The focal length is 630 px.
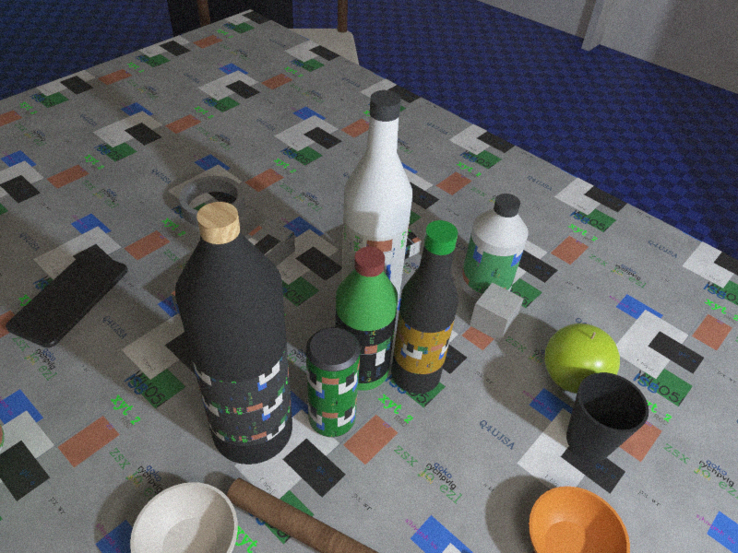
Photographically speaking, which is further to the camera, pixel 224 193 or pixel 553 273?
pixel 224 193

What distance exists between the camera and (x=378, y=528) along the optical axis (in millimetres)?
625

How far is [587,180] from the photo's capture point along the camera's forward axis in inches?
83.78

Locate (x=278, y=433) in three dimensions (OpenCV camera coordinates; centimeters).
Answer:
(-9.4, 16.2, 64.7)

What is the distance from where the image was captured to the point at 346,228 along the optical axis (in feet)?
2.34

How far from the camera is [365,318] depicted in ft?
2.10

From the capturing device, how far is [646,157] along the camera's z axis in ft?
7.35

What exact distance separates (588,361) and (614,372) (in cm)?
3.9

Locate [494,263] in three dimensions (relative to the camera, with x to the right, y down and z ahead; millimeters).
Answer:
(158, -17, 786)

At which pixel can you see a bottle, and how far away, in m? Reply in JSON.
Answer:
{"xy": [236, 338], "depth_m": 0.508}

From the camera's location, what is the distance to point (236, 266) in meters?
0.48

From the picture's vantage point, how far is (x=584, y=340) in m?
0.70

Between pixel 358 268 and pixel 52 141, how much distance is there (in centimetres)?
69.5

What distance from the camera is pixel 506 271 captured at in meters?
0.80

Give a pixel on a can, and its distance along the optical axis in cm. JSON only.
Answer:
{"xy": [332, 381], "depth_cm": 60.7}

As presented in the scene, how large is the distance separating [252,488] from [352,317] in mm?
196

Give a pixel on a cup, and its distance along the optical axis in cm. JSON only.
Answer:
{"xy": [608, 409], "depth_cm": 69.4}

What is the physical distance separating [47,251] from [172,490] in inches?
17.06

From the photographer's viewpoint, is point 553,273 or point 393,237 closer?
point 393,237

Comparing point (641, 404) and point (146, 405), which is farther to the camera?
point (146, 405)
